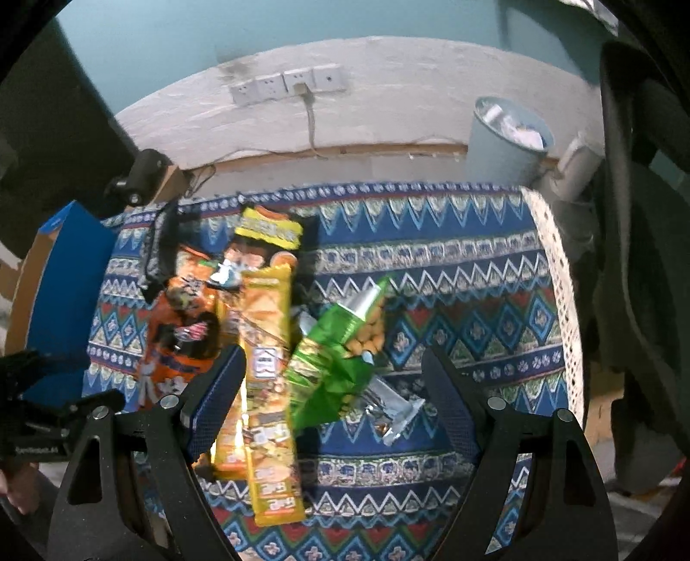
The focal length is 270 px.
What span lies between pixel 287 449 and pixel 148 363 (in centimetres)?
12.9

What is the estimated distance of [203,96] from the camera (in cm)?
62.0

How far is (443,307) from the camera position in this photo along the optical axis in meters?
0.237

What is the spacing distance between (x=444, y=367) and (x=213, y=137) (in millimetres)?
990

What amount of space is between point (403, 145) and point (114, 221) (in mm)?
845

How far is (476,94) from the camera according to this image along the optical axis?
56.4 cm

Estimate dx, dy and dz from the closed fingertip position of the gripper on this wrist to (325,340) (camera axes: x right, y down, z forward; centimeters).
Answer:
(-0.7, 0.5, 5.2)

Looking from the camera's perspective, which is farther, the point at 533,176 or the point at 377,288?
the point at 533,176

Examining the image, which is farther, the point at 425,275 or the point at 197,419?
the point at 425,275

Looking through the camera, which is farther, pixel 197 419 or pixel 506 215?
pixel 506 215

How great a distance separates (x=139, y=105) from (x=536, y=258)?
112.9cm

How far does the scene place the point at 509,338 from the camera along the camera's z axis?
20.6 cm

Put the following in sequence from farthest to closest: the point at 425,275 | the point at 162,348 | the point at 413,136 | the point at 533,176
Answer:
the point at 413,136
the point at 533,176
the point at 425,275
the point at 162,348

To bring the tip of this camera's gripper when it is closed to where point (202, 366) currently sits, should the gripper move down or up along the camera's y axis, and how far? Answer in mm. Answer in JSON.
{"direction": "down", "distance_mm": 28}

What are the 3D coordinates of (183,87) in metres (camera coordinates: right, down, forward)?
(-0.473, -0.603, 0.570)

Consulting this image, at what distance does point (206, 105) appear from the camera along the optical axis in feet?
2.131

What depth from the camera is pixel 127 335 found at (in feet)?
0.850

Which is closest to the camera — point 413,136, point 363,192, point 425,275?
point 425,275

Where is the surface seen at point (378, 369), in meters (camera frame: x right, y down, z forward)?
(0.040, 0.081, 0.229)

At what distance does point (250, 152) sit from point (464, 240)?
2.813ft

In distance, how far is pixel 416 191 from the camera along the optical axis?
270mm

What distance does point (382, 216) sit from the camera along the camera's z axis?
0.272m

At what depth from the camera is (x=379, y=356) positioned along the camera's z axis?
233 mm

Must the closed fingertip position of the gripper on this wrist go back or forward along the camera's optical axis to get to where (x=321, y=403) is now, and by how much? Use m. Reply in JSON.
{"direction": "forward", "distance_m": 0.038}

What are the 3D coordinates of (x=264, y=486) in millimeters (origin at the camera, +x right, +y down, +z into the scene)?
(-53, 160, 154)

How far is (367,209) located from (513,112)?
628 millimetres

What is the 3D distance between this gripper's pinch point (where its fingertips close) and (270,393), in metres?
0.087
